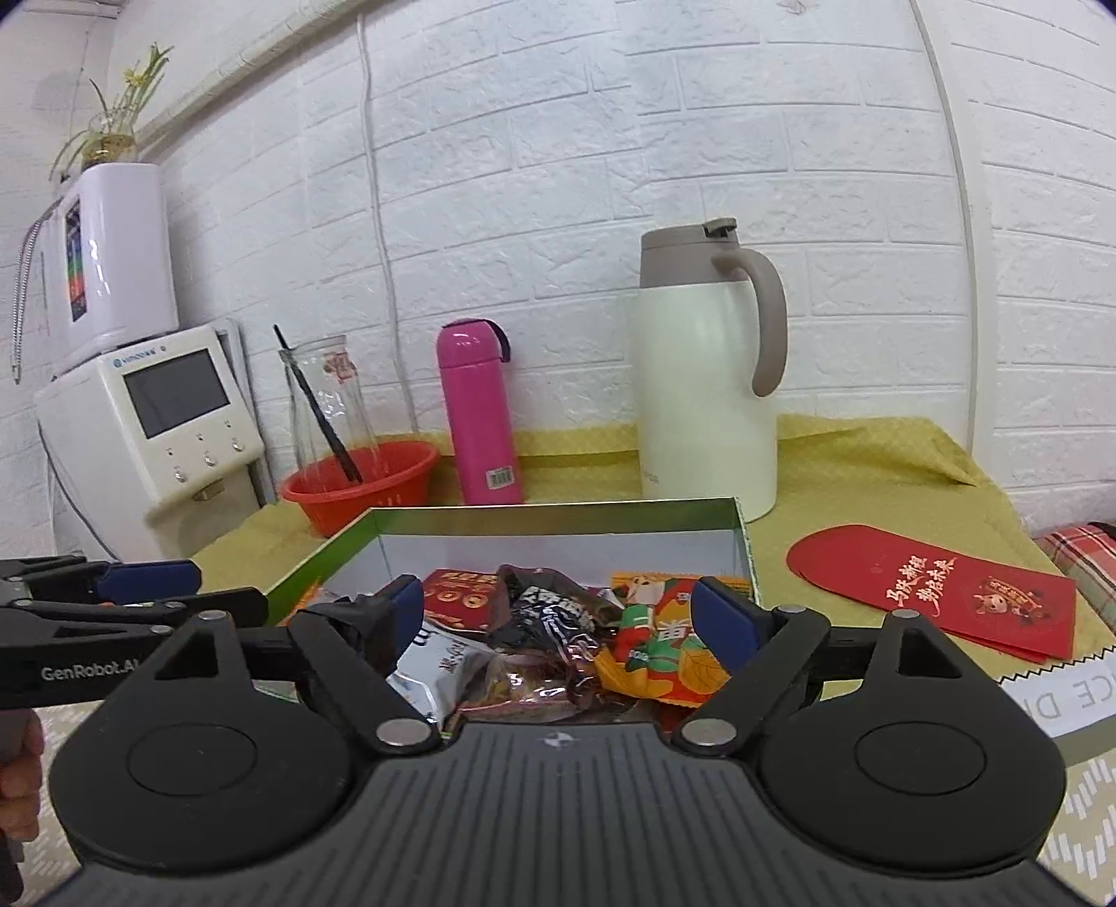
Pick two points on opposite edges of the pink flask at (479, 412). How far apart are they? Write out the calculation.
True size ≈ 6.2 cm
Endpoints: (448, 415), (508, 410)
Apparent size = √((508 - 448)² + (415 - 410)²) = 60 px
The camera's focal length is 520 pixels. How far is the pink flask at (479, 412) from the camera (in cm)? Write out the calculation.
Depth = focal length × true size / apparent size = 520 × 6.2 / 60 = 53.7 cm
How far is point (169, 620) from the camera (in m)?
0.13
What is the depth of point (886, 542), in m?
0.35
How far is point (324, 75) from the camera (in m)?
0.52
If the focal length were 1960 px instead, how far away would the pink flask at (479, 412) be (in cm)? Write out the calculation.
Depth = focal length × true size / apparent size = 1960 × 6.2 / 60 = 202.5 cm
